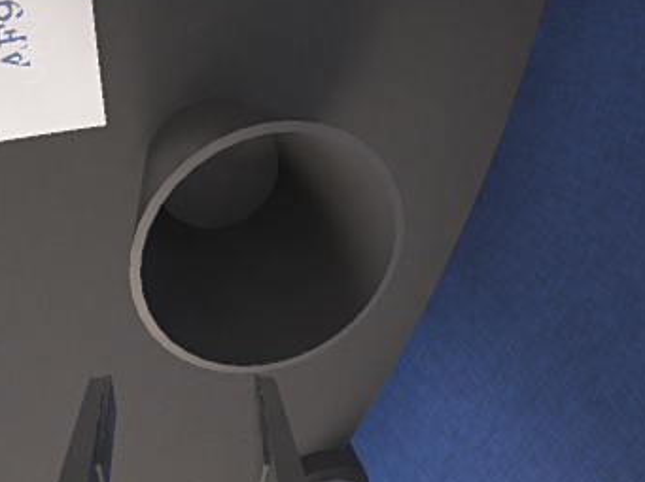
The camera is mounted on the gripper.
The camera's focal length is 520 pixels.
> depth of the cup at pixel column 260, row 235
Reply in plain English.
The depth at the cup at pixel column 260, row 235 is 227 millimetres.
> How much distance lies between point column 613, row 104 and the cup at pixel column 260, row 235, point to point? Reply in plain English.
The actual distance between point column 613, row 104 and the cup at pixel column 260, row 235 is close to 295 millimetres.
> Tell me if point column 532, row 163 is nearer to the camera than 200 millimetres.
no
